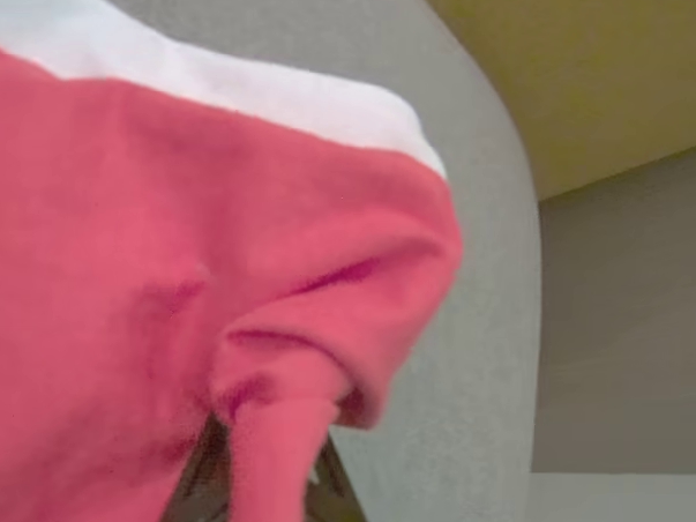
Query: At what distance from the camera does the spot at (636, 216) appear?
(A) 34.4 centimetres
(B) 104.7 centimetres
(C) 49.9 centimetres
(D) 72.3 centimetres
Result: (C) 49.9 centimetres
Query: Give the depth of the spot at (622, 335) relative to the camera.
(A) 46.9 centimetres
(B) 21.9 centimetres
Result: (A) 46.9 centimetres
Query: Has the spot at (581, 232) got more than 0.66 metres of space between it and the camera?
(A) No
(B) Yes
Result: (A) No
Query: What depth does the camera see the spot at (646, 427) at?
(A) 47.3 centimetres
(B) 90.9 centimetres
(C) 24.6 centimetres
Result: (A) 47.3 centimetres
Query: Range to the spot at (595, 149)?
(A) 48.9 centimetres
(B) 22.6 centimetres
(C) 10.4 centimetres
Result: (A) 48.9 centimetres
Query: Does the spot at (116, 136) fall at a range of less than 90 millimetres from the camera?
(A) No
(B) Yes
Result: (A) No
